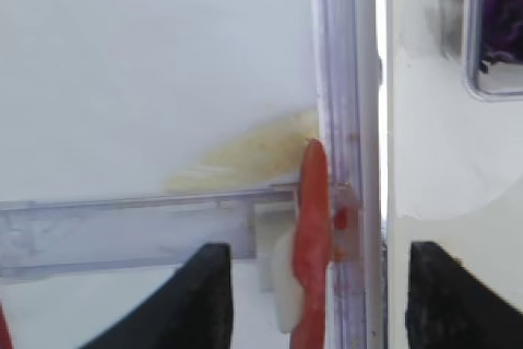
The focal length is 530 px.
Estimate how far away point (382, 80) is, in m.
0.231
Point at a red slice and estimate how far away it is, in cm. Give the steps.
Pixel: (312, 247)
Edge pixels: (293, 253), (331, 254)
Span in pixels = √((331 − 293)² + (254 − 253)²) = 38 px
Actual span ≈ 1.5 cm
Depth = focal length × actual span / span in pixels = 530 × 1.5 / 38 = 20.9 cm
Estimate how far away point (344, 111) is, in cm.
23.5
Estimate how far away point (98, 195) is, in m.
0.240
